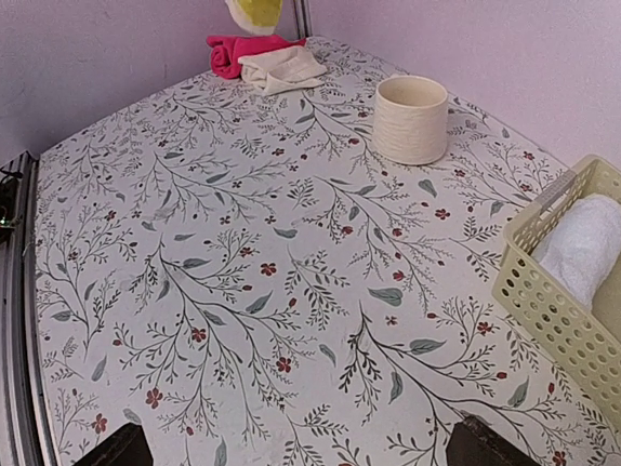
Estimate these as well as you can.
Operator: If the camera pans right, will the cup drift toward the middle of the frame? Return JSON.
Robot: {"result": "yes"}
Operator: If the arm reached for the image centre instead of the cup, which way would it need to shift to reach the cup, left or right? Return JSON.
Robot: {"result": "right"}
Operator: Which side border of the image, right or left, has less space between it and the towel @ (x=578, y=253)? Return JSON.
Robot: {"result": "right"}
